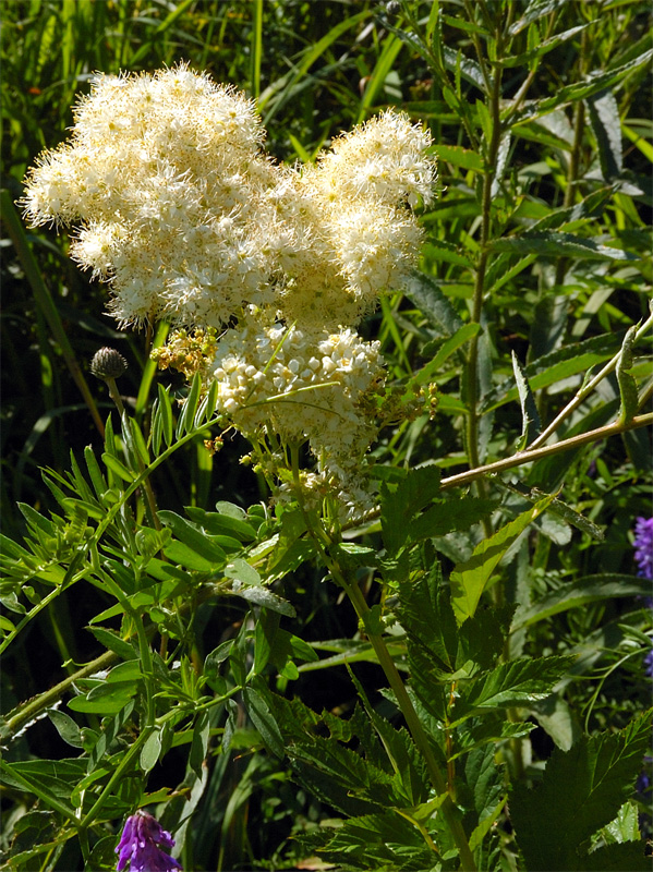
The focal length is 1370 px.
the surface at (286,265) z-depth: 27.4 cm.
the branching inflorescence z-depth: 26.7 cm.
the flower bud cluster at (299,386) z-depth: 25.7 cm.
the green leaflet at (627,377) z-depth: 27.2 cm.
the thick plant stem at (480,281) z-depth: 40.1 cm.
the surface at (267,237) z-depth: 27.1 cm.
